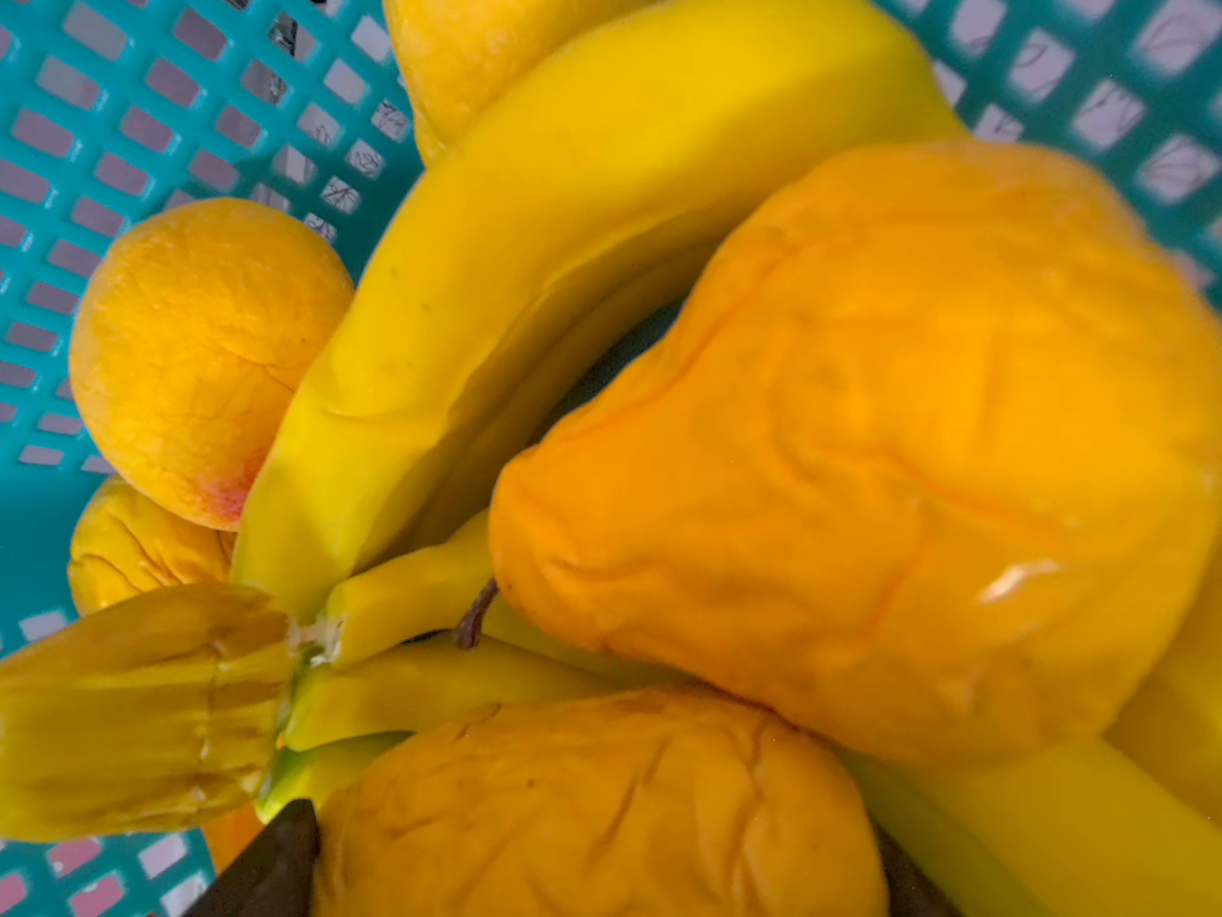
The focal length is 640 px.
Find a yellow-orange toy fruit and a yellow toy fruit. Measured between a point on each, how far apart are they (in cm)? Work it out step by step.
Yellow-orange toy fruit: at (1037, 394), depth ≈ 5.5 cm
Yellow toy fruit: at (610, 853), depth ≈ 6.6 cm
Difference across the image ≈ 5.6 cm
Depth difference = 6.6 − 5.5 = 1.1 cm
Distance = √(difference across the image² + depth difference²) = √(5.6² + 1.1²) = 5.7 cm
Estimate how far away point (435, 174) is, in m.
0.099
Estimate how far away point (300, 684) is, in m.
0.111
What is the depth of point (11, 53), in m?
0.117
